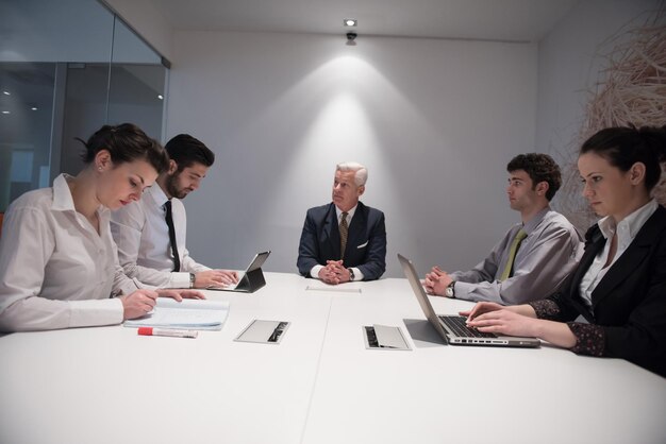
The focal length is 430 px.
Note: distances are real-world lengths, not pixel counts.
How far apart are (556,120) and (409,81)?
4.90 ft

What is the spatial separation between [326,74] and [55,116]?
8.49ft

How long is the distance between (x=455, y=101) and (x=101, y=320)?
4.05 m

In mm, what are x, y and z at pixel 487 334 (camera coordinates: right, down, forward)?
(542, 393, 1508)

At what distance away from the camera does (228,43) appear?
4.59 meters

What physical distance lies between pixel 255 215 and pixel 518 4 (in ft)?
10.4

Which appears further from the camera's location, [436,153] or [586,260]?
[436,153]

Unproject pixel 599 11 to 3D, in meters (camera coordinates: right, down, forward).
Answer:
(2.08, -1.65, 3.36)

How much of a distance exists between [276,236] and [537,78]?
3.22 m

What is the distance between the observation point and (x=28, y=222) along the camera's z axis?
140 centimetres

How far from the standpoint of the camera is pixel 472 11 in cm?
395

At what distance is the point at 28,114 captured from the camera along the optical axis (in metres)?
2.68

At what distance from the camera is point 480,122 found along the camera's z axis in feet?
14.9

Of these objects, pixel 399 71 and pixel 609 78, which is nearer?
pixel 609 78

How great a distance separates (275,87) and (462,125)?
2.03 metres

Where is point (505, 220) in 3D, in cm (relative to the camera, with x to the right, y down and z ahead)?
(181, -2, 452)

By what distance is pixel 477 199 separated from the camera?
4539 mm

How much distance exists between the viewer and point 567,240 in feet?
7.54

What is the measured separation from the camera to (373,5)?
12.8 feet

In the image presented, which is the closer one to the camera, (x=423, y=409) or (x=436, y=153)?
(x=423, y=409)

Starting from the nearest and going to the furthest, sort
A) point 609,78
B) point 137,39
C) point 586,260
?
1. point 586,260
2. point 609,78
3. point 137,39

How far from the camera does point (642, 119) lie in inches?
106

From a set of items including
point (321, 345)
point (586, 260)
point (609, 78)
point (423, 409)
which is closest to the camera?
point (423, 409)
